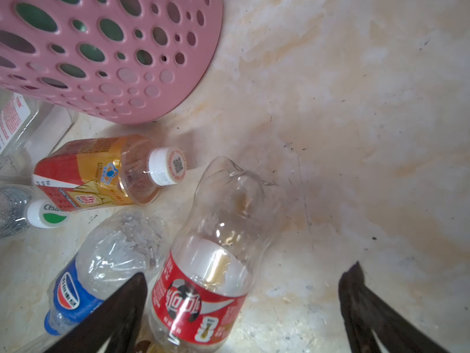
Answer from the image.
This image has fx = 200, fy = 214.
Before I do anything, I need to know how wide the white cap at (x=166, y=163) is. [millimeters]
32 mm
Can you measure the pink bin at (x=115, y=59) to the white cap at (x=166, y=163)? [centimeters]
7 cm
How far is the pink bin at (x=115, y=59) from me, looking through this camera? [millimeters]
136 mm
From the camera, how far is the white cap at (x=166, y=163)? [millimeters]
162 mm
